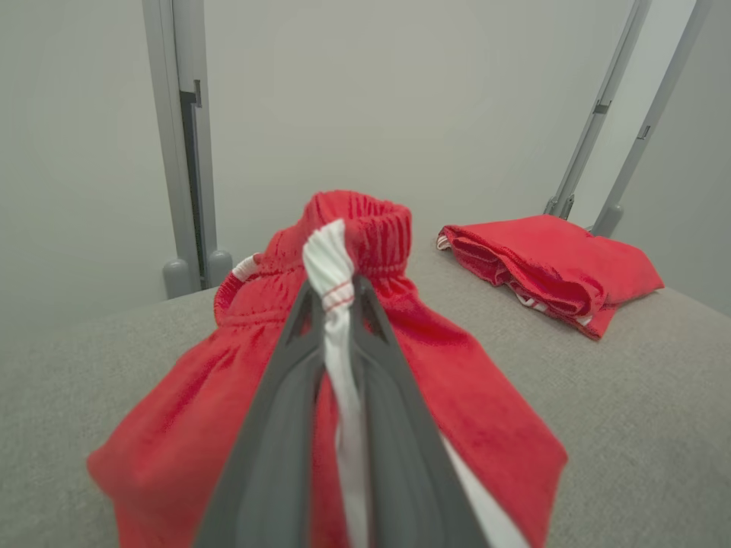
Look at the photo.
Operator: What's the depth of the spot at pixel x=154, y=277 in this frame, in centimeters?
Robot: Approximately 56.5 centimeters.
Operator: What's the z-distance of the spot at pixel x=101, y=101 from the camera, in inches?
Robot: Estimated at 16.3 inches.
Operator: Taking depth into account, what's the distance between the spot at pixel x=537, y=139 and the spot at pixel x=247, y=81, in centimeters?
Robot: I get 76.0 centimeters.
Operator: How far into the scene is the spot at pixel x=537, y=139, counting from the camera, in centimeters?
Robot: 95.7 centimeters.
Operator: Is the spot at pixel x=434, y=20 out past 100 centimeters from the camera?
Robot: No
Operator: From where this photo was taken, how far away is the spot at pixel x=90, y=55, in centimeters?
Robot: Around 38.6 centimeters.
